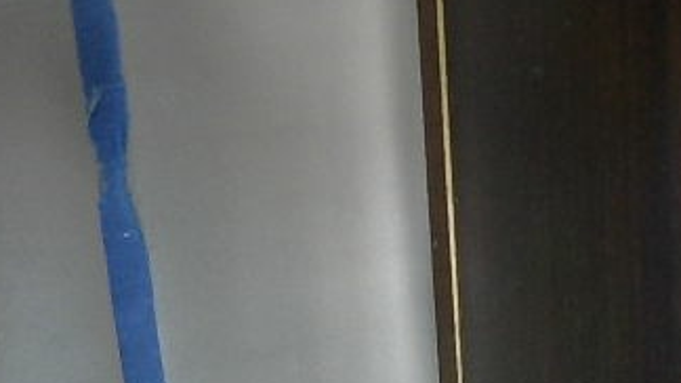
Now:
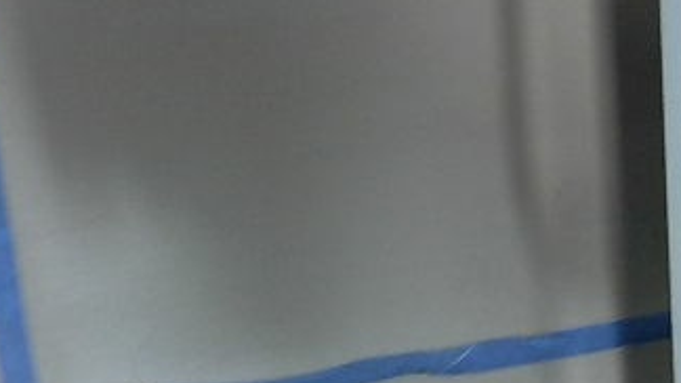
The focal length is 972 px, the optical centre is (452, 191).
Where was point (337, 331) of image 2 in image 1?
out of view
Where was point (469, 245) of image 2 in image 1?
out of view
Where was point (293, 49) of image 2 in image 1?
out of view
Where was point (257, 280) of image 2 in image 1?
out of view
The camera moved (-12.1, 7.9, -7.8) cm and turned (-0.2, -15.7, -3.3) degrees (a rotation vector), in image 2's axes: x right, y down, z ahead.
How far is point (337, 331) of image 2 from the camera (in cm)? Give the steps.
Same point in image 1: out of view, so can't triangulate
Depth by eye ~ 31.1 cm
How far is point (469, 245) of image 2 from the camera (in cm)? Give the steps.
Same point in image 1: out of view, so can't triangulate
Depth by eye ~ 31.5 cm
